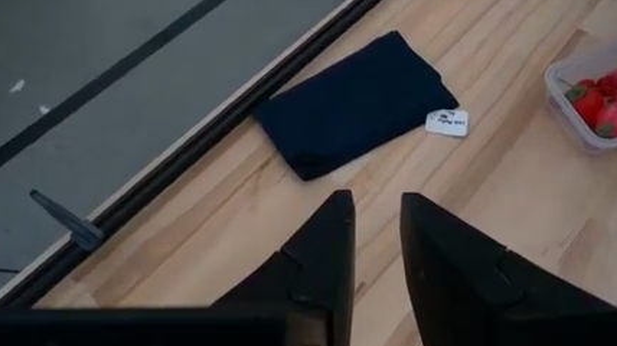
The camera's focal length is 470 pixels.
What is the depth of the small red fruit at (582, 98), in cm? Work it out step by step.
Physical size ≈ 4.3 cm
Opposite edges: (572, 88), (598, 113)
Size in the image = √((598 − 572)² + (113 − 88)²) = 36 px
Distance = focal length × physical size / size in the image = 470 × 4.3 / 36 = 56.1 cm
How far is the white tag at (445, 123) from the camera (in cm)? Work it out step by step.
Physical size ≈ 5.2 cm
Opposite edges: (425, 123), (467, 123)
Size in the image = 467 − 425 = 42 px
Distance = focal length × physical size / size in the image = 470 × 5.2 / 42 = 58.2 cm
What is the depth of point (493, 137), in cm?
57.4
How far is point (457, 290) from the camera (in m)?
0.070
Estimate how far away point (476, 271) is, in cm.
6.7
